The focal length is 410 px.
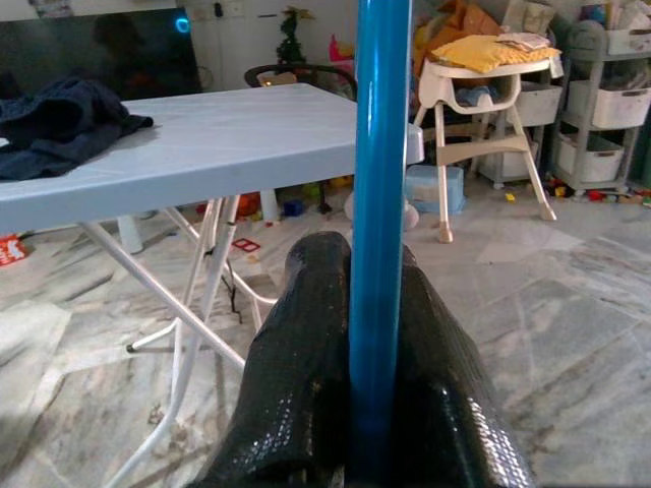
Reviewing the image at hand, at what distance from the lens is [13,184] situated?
478 mm

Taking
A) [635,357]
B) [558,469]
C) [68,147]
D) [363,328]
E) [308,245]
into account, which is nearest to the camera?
[363,328]

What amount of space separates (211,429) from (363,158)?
1.113 m

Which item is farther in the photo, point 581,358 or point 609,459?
point 581,358

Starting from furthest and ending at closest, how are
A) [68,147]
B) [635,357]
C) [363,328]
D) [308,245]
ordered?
[635,357]
[68,147]
[308,245]
[363,328]

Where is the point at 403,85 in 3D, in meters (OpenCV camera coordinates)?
(0.012, -0.023, 0.062)

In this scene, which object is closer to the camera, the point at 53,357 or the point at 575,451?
the point at 575,451

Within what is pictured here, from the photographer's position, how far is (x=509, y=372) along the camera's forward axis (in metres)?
1.098

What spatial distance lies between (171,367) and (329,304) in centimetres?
129.0

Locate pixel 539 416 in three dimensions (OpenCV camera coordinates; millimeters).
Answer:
(509, 421, 976)

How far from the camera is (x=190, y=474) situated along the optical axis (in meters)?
0.919

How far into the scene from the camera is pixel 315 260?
0.260ft

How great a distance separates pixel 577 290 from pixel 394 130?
1.574 meters

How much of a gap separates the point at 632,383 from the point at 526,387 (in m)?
0.259

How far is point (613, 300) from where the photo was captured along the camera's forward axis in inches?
51.94

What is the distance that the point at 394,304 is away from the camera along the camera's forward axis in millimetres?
60

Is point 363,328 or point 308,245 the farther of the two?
point 308,245

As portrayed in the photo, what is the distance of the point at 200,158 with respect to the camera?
0.522 metres

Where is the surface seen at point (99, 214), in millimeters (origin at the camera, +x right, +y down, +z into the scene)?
(-270, -30, 488)

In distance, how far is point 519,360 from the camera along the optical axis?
1130 mm

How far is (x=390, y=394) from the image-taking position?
0.201 feet

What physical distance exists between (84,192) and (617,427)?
115.8 cm

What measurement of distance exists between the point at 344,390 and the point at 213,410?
113.3cm
